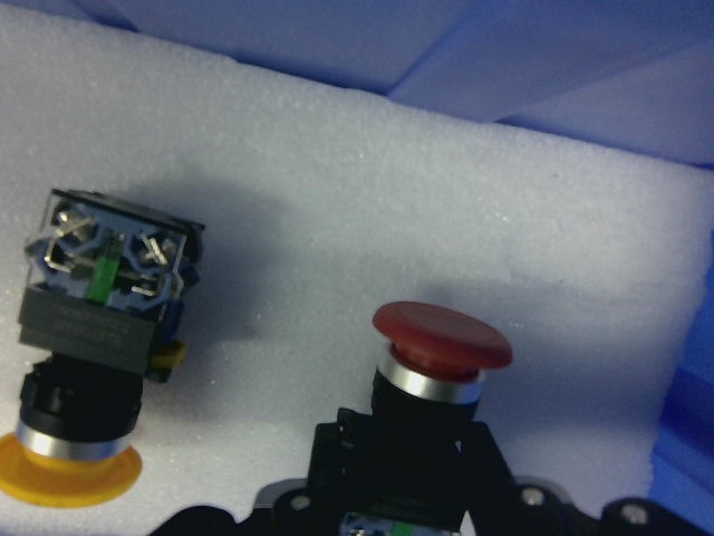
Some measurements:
Query: How far from the spot at (314,261) is the spot at (215,393) in metres?
Result: about 0.053 m
Query: Compute the depth of the spot at (350,460) in camera coordinates. Use metres.
Result: about 0.137 m
Query: What is the depth value of the spot at (469,351) in metres?
Result: about 0.133 m
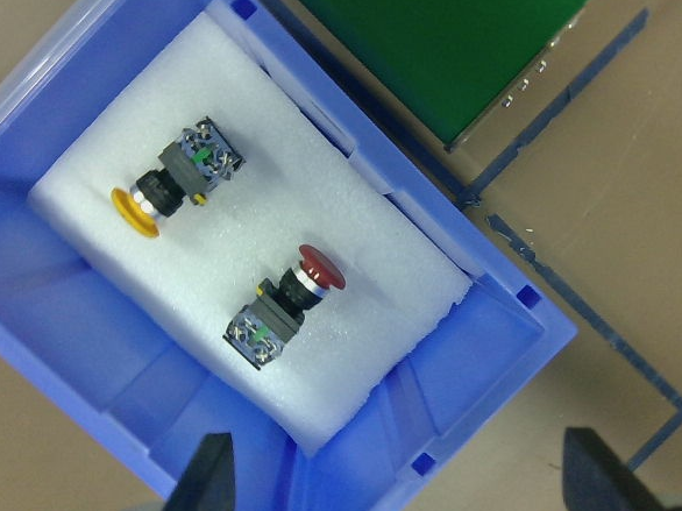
Query: How far from the spot at (167,122) is the spot at (561,455) in metres?
Result: about 0.377 m
Query: Compute the depth of the spot at (485,52) in camera coordinates. Use metres.
Result: about 0.310 m
Query: What is the depth value of the spot at (172,318) in metres?
Result: about 0.368 m
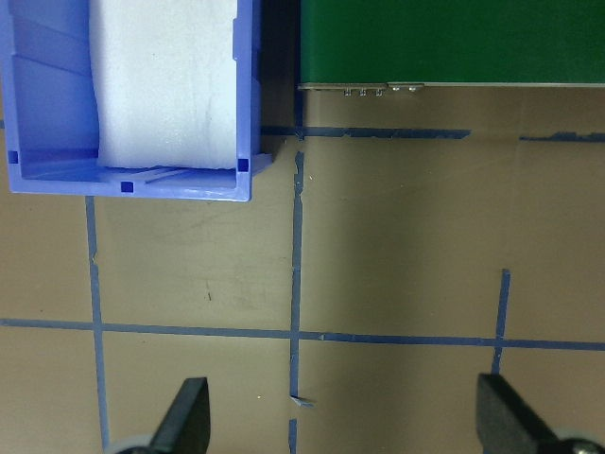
Query: How far from the spot at (540,120) is the spot at (456,189) in metres?
Result: about 0.112 m
Query: Compute the depth of the spot at (330,434) in camera coordinates. Use metres.
Result: about 0.549 m
Query: What is the depth value of the spot at (112,302) in metres?
Result: about 0.527 m
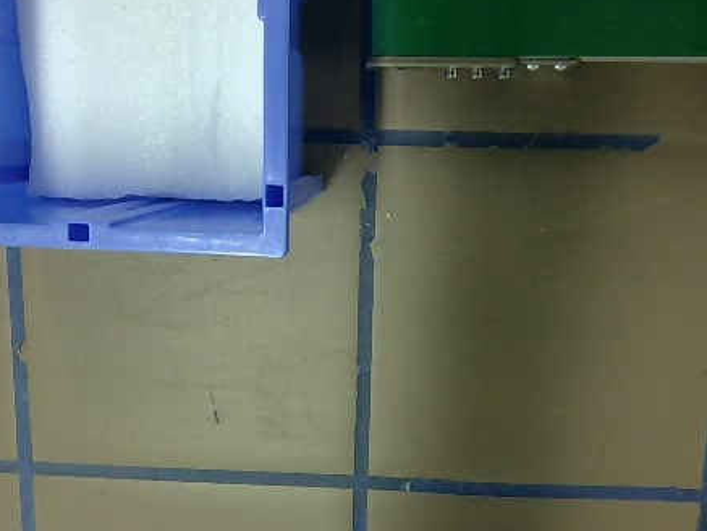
Query: How far from the spot at (607,494) is the spot at (133,267) in metres?
Result: about 0.362 m
Query: Compute the depth of the spot at (267,174) in camera coordinates. Use metres.
Result: about 0.358 m
Query: What is the depth value of the spot at (607,494) in metres?
Result: about 0.513 m
